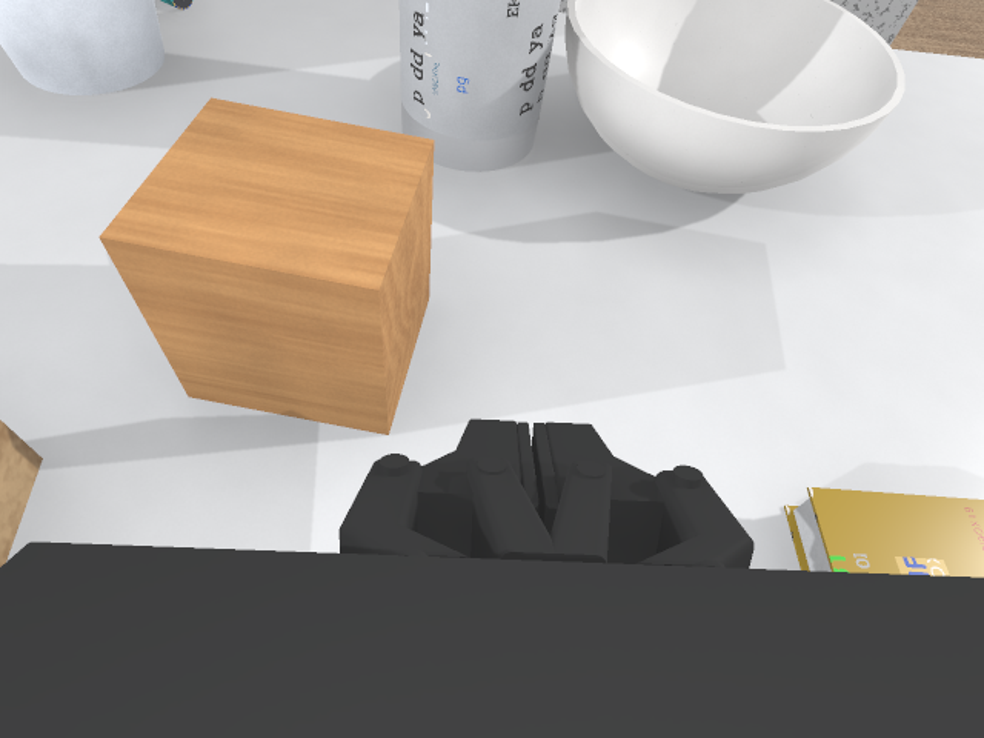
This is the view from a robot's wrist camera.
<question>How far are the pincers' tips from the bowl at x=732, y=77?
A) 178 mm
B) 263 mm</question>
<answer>B</answer>
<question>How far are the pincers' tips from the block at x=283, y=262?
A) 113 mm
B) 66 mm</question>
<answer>B</answer>
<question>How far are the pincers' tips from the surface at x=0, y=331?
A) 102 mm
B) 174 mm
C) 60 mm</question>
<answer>B</answer>
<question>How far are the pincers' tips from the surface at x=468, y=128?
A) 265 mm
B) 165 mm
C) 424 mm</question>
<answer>B</answer>
